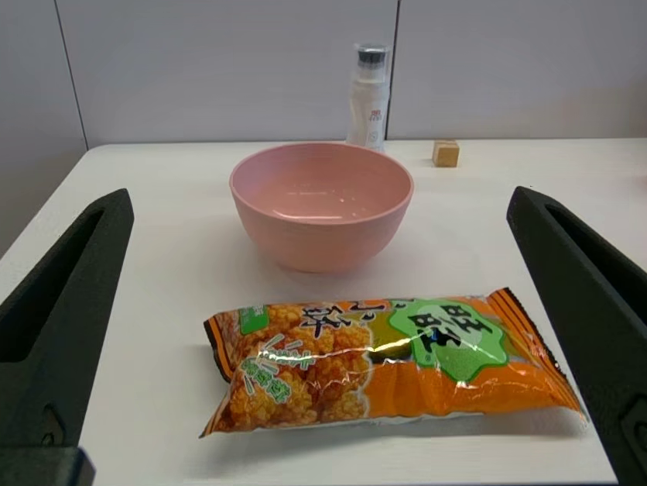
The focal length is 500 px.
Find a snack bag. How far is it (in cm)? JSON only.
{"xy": [329, 362], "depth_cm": 27.5}
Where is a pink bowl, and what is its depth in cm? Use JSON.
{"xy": [322, 193], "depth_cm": 47.9}
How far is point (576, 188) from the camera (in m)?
0.547
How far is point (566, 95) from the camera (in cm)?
64.7
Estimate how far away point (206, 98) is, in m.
0.646
